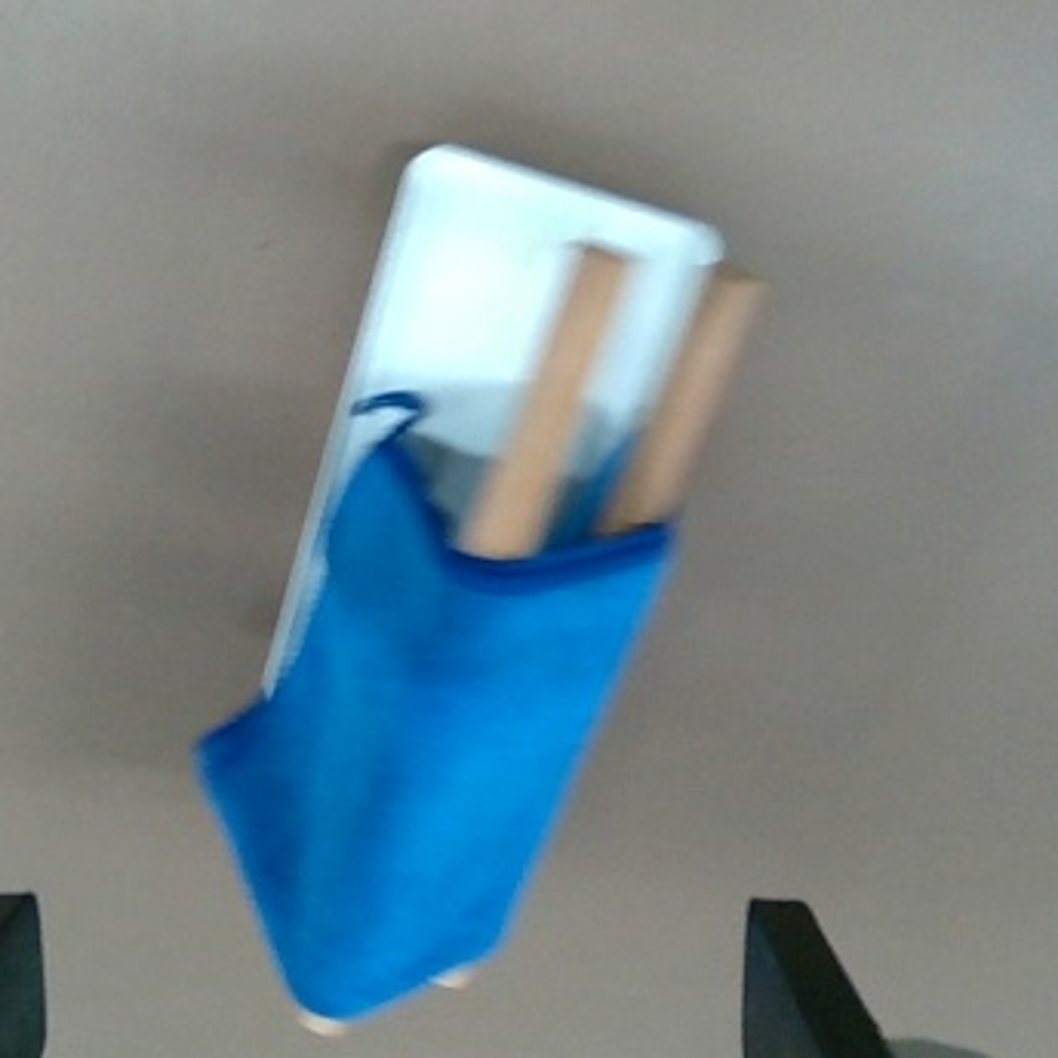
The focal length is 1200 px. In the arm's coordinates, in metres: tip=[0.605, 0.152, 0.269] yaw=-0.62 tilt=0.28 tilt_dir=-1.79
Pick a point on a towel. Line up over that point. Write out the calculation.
Towel: pixel (425, 724)
Where the gripper would land: (356, 507)
Offset right in the picture ≈ 0.015 m
Offset up in the picture ≈ -0.043 m
Picture right, in the arm's axes = (cos(yaw), sin(yaw)) = (cos(-0.62), sin(-0.62)) = (0.814, -0.581)
Picture up, in the arm's axes = (-sin(yaw), cos(yaw)) = (0.581, 0.814)
Move = offset right * picture right + offset up * picture up = 0.015 * (0.814, -0.581) + (-0.043) * (0.581, 0.814) = (-0.013, -0.044) m
New position = tip + move = (0.605, 0.152) + (-0.013, -0.044) = (0.592, 0.108) m
Length of the move = sqrt((-0.013)^2 + (-0.044)^2) = 0.046 m
Lined up to begin with (within 0.02 m)? 0.046 >= 0.02, so no
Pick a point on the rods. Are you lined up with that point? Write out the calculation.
Rods: pixel (552, 385)
Where the gripper would land: (356, 507)
Offset right in the picture ≈ 0.048 m
Offset up in the picture ≈ 0.048 m
Picture right, in the arm's axes = (cos(yaw), sin(yaw)) = (cos(-0.62), sin(-0.62)) = (0.814, -0.581)
Picture up, in the arm's axes = (-sin(yaw), cos(yaw)) = (0.581, 0.814)
Move = offset right * picture right + offset up * picture up = 0.048 * (0.814, -0.581) + 0.048 * (0.581, 0.814) = (0.067, 0.011) m
New position = tip + move = (0.605, 0.152) + (0.067, 0.011) = (0.672, 0.163) m
Length of the move = sqrt(0.067^2 + 0.011^2) = 0.068 m
Lined up (within 0.02 m)? 0.068 >= 0.02, so no
